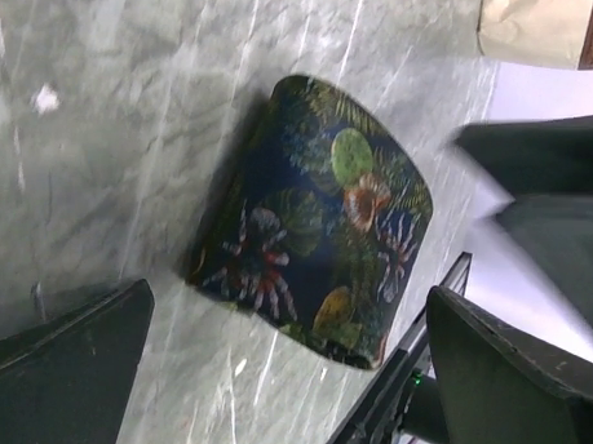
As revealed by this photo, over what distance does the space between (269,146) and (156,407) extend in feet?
0.32

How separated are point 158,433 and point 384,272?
0.10 meters

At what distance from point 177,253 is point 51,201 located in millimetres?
51

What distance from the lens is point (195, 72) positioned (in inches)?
5.98

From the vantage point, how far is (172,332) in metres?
0.17

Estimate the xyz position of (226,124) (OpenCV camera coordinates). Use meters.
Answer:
(-0.023, -0.033, 0.171)

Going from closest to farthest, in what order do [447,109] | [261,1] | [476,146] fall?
1. [261,1]
2. [476,146]
3. [447,109]

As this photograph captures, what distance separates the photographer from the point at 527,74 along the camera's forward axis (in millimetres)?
623

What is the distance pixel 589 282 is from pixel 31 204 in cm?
17.6

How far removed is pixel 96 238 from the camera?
13.4cm

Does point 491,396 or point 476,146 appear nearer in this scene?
point 491,396

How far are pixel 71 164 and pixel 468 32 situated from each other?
0.38 meters

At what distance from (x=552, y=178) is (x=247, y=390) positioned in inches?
6.77

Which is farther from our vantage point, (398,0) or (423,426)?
(423,426)

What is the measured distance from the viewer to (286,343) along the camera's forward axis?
0.25 m

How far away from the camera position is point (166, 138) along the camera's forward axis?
0.15 meters

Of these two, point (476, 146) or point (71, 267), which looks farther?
point (476, 146)

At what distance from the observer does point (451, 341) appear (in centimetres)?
12.0

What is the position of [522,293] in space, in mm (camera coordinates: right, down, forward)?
(327, 104, 721)

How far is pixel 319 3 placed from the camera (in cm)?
20.4

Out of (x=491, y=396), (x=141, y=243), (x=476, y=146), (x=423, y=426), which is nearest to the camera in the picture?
(x=491, y=396)

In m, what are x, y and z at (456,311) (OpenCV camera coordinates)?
(0.038, 0.021, 0.118)

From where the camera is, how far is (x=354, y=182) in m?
0.16
